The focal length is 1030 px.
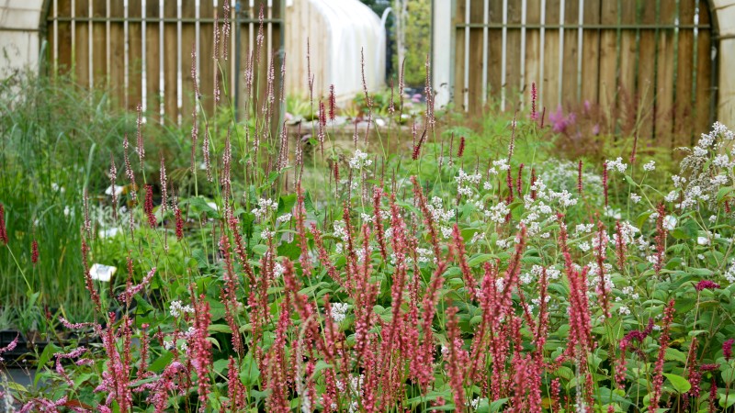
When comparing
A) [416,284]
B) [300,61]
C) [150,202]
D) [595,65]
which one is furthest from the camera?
[300,61]

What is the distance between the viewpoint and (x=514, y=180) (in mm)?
3916

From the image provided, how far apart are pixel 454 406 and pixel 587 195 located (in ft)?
11.9

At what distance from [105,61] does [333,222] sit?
695 centimetres

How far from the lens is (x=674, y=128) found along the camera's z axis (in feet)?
27.5

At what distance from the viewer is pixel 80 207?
13.6 feet

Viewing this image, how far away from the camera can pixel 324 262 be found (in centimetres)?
209

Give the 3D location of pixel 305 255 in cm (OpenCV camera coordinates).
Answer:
(-12, 9, 199)

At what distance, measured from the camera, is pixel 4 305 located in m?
4.29

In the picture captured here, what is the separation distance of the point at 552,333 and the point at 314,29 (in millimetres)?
14134

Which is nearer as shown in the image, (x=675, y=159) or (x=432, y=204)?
(x=432, y=204)

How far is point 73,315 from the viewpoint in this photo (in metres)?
4.12

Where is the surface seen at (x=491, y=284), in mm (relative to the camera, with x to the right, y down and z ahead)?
(214, 134, 1789)

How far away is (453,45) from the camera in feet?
28.9

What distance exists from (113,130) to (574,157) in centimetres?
311

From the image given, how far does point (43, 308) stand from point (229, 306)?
7.10 ft

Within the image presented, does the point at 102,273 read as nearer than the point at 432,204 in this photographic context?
No

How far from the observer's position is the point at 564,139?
24.0ft

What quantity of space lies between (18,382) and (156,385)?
175cm

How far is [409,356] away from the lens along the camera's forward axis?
1854 millimetres

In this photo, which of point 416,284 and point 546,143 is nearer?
point 416,284

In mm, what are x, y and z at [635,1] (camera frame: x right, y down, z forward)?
(2284, -1751, 8812)

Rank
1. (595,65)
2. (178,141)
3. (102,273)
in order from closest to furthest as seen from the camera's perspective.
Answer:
(102,273)
(178,141)
(595,65)
